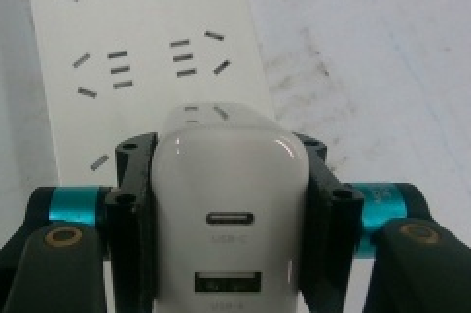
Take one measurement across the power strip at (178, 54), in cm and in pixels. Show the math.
Physical size ≈ 8.5 cm
Edges: (44, 76), (256, 42)
Size in pixels = √((256 - 44)² + (76 - 42)²) = 215 px
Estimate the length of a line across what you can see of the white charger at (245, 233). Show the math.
Physical size ≈ 3.2 cm
Edges: (156, 233), (300, 233)
Size in pixels = 300 - 156 = 144 px
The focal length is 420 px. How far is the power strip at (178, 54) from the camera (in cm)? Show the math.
Depth = focal length × physical size / size in pixels = 420 × 8.5 / 215 = 16.6 cm
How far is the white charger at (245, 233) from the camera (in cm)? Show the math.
Depth = focal length × physical size / size in pixels = 420 × 3.2 / 144 = 9.3 cm
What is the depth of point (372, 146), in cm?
19.4
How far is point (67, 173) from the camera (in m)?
0.16
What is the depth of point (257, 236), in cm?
9.5
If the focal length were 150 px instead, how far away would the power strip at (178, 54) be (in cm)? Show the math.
Depth = focal length × physical size / size in pixels = 150 × 8.5 / 215 = 5.9 cm
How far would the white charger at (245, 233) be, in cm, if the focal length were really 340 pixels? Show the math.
Depth = focal length × physical size / size in pixels = 340 × 3.2 / 144 = 7.6 cm
